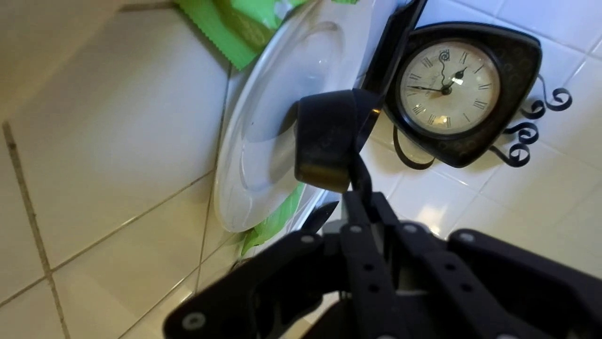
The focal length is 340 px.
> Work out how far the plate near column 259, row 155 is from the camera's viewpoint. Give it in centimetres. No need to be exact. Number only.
27
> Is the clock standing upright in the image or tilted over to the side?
The clock appears tilted over to the side.
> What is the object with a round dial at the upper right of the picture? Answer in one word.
clock
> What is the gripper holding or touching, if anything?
a dark object, perhaps a scoop or cup
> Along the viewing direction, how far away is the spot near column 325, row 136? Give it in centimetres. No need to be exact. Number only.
21
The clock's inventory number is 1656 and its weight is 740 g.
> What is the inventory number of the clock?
1656
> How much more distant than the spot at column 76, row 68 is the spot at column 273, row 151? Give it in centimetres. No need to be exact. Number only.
18
